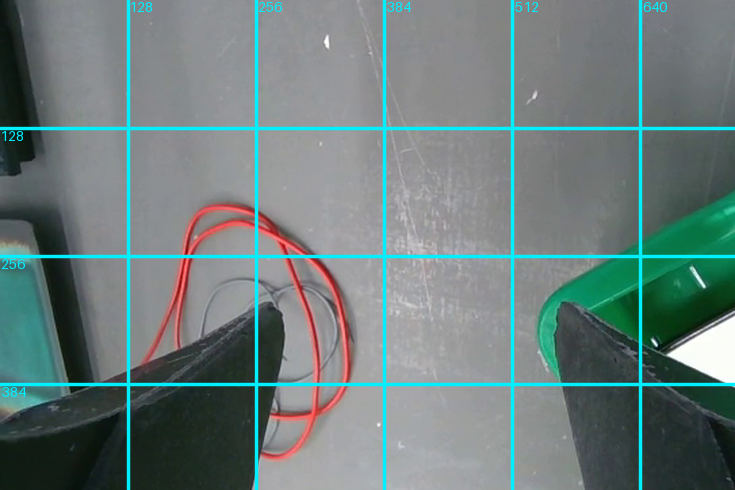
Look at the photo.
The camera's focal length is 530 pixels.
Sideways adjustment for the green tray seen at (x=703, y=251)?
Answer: Probably 8.3 centimeters right.
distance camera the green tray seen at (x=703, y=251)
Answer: About 15.3 centimeters.
